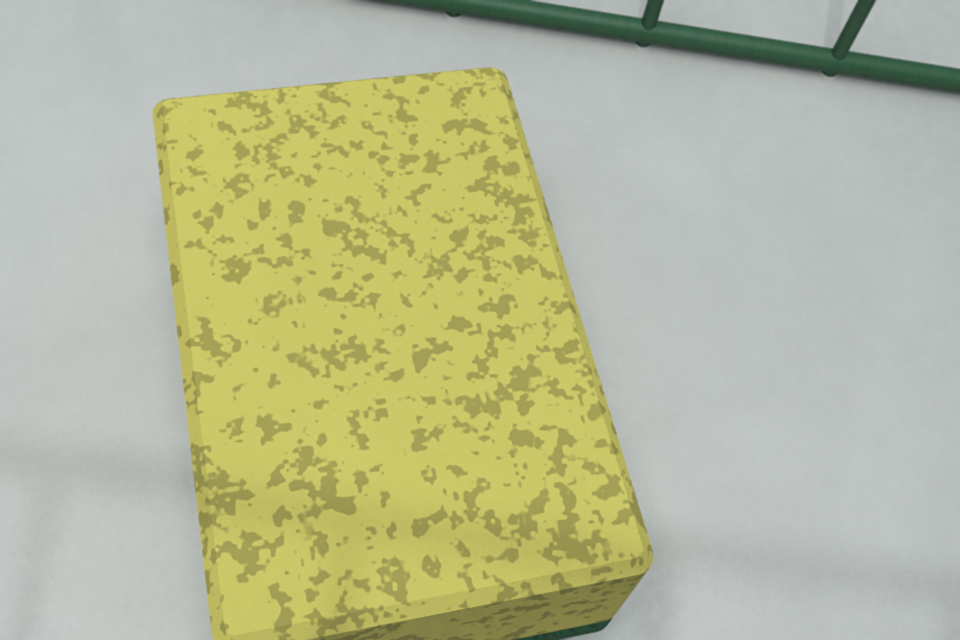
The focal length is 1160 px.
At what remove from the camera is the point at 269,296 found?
18.8 cm

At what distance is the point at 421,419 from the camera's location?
17.9 centimetres

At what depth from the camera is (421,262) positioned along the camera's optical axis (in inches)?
7.64

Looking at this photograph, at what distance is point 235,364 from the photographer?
181 mm

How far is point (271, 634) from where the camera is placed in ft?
0.529

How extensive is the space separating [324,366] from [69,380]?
2.39 inches

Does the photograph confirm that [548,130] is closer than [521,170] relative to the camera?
No

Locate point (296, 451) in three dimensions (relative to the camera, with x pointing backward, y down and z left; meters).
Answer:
(-0.175, 0.020, 0.028)

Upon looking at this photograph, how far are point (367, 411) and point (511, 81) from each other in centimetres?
11.1

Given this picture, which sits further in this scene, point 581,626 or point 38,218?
point 38,218

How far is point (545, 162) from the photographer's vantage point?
0.252 metres

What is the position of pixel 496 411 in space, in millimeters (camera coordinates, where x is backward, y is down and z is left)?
(-182, 14, -3)

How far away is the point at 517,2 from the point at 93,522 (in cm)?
14.8

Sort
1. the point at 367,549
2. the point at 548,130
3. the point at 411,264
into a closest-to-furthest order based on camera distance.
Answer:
1. the point at 367,549
2. the point at 411,264
3. the point at 548,130

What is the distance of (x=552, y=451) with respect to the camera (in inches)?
7.05

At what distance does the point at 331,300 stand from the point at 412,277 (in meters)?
0.014

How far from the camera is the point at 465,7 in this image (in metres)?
0.267
